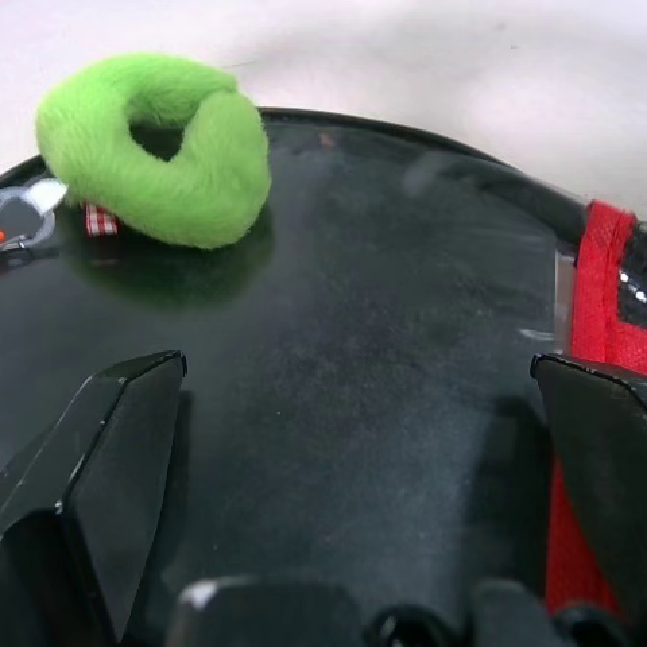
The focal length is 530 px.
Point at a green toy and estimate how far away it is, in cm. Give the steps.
Pixel: (200, 198)
Endpoints: (41, 105), (270, 182)
Size in pixels = √((270 − 41)² + (182 − 105)²) = 242 px
Actual size ≈ 5.7 cm
Distance from the camera = focal length × actual size ÷ size in pixels = 530 × 5.7 ÷ 242 = 12.5 cm
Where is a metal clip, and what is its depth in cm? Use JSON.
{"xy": [43, 194], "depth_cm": 14.4}
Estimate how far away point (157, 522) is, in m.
0.086
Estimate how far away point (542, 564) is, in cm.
8.8
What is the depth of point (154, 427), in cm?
8.6
